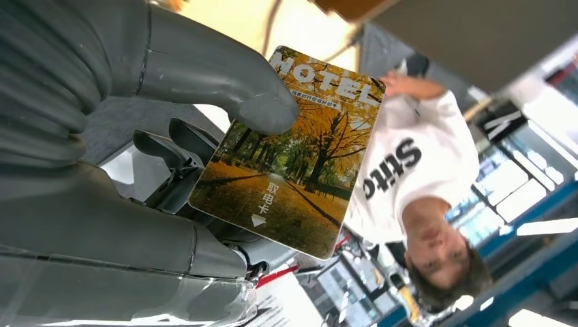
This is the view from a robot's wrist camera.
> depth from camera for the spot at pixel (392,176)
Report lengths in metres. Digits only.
0.926
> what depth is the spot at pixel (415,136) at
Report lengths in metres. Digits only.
0.894
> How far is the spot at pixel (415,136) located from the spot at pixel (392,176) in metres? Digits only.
0.139
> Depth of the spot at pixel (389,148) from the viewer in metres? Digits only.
0.921
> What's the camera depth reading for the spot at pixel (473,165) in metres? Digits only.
0.853
